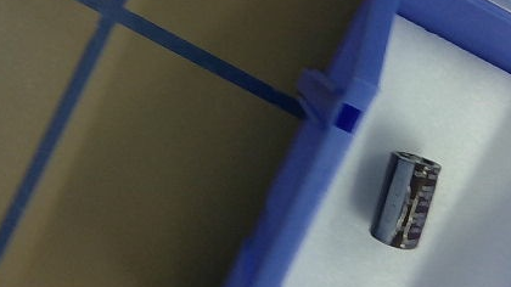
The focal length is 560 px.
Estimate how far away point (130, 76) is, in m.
0.332
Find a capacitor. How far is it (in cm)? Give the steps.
Pixel: (406, 200)
Edges: (392, 245), (418, 155)
Size in the image = sqrt((418 - 392)^2 + (245 - 155)^2) = 94 px
Actual size: about 5.8 cm
Distance = focal length * actual size / size in the image = 560 * 5.8 / 94 = 34.6 cm
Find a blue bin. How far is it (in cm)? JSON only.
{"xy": [291, 229], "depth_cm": 24.6}
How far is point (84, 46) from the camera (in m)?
0.327
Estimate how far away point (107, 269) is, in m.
0.354
